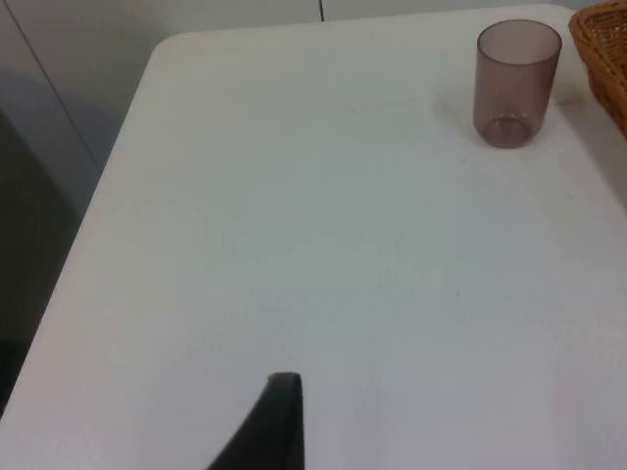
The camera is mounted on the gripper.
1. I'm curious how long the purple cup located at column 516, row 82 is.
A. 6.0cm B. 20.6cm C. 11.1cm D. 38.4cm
C
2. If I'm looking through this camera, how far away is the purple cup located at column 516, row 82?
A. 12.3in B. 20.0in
B
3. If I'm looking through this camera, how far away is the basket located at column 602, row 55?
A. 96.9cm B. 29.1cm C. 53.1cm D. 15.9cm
C
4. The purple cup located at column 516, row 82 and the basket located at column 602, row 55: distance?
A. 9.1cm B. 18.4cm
A
